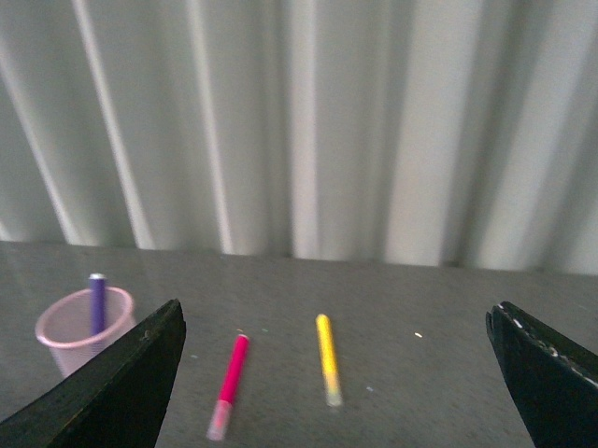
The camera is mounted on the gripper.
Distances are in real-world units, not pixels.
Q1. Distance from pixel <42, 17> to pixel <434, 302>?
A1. 70.3 cm

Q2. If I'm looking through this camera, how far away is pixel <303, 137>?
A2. 55.7 cm

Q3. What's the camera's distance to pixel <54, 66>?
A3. 56.0 cm

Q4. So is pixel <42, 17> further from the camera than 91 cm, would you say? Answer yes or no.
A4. no

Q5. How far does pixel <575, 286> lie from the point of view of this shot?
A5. 58.5 cm

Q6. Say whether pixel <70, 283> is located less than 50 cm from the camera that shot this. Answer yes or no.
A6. no

